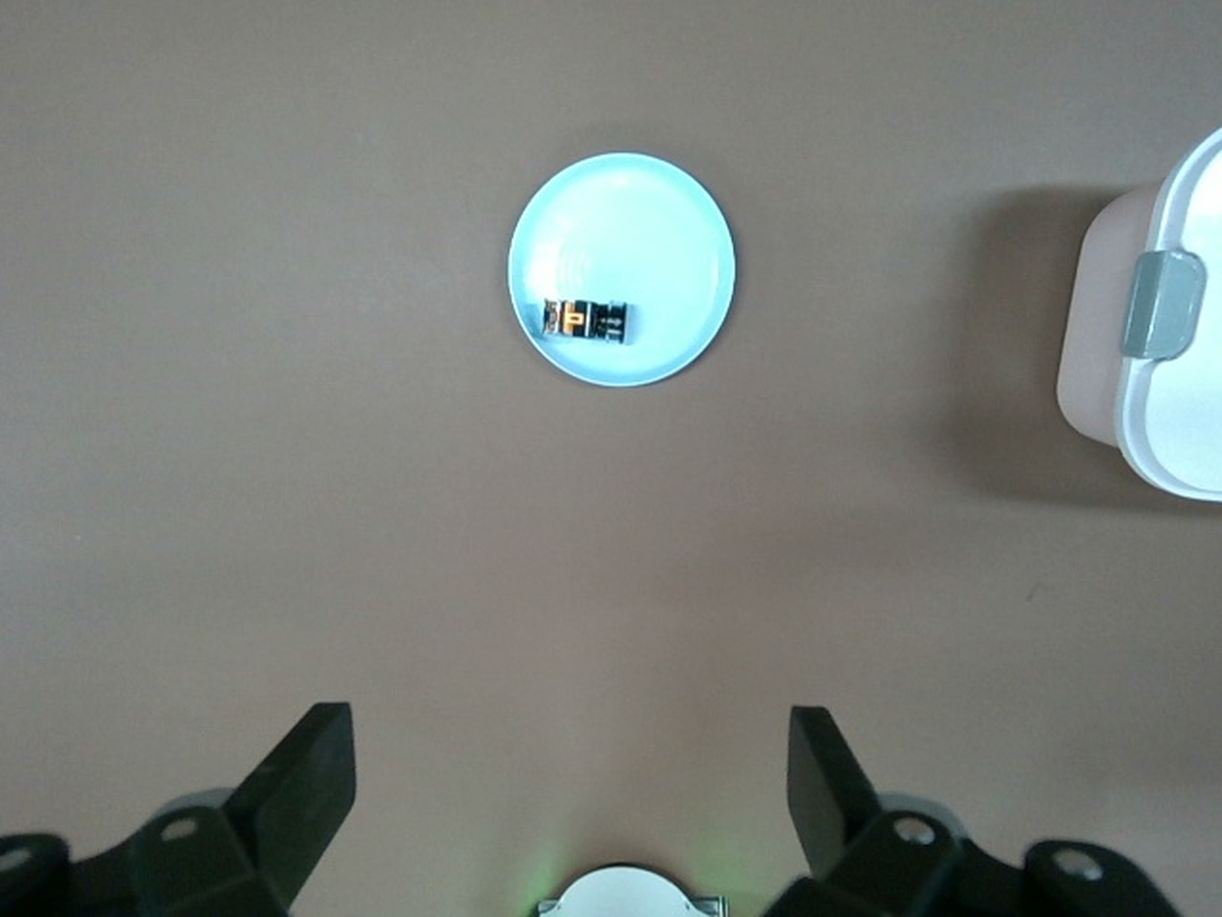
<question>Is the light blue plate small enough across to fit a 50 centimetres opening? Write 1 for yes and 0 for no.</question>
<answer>1</answer>
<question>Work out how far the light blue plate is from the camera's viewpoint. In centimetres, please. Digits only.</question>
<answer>60.9</answer>
